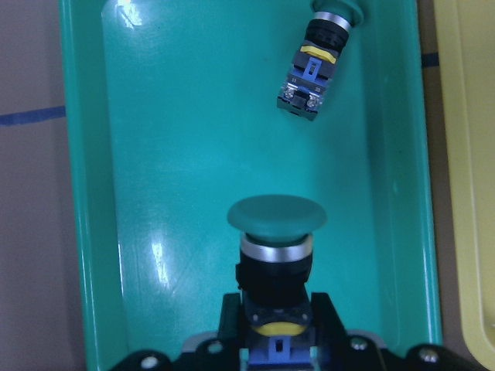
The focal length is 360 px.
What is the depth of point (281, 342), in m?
0.14
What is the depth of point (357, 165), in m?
0.27
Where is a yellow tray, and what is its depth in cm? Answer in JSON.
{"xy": [465, 21], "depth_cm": 25.8}
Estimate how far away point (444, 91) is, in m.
0.23
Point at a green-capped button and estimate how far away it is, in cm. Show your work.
Position in the image: (274, 219)
Edge pixels: (227, 220), (326, 220)
Apparent size = 326 - 227 = 99 px
Physical size ≈ 4.0 cm
Distance from the camera = focal length · physical size / apparent size = 360 · 4.0 / 99 = 14.5 cm
